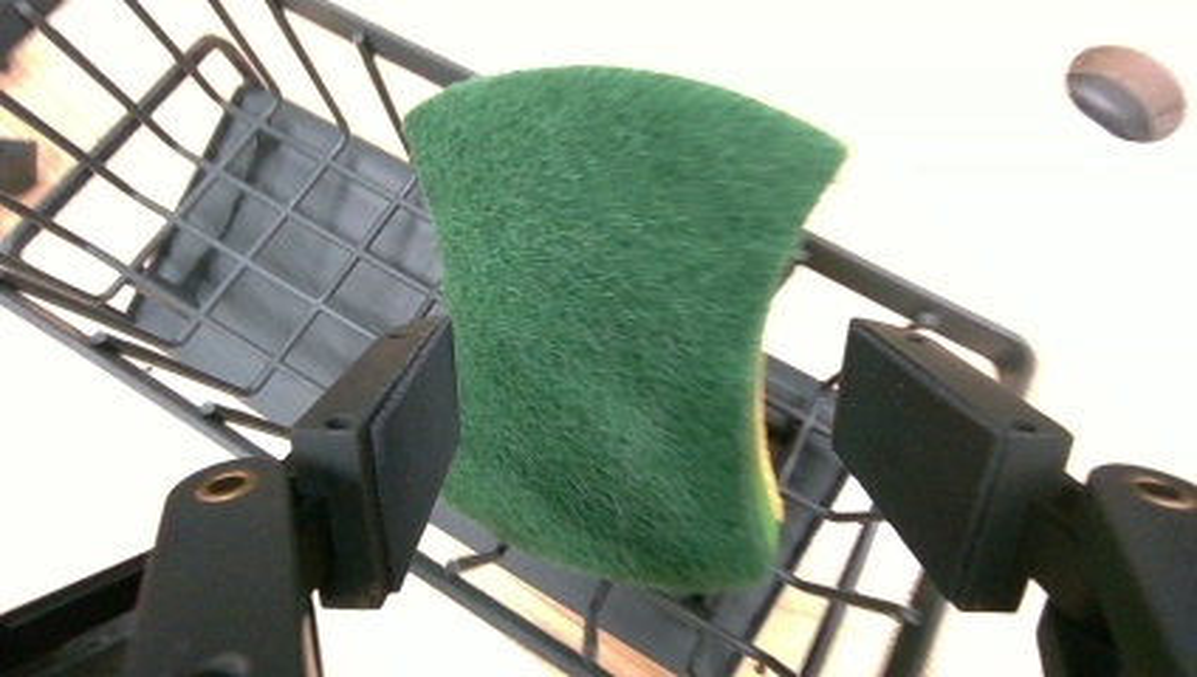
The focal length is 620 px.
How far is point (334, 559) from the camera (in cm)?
6.8
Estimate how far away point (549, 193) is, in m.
0.108
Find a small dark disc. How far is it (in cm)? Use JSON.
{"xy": [1125, 91], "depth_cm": 27.1}
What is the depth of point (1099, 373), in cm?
21.9
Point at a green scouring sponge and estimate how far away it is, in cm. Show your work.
Position in the image: (622, 325)
Edge pixels: (551, 558), (636, 72)
Span in the image = √((636 - 551)² + (558 - 72)²) = 493 px
Actual span ≈ 9.7 cm
Depth = focal length × actual span / span in the image = 620 × 9.7 / 493 = 12.2 cm
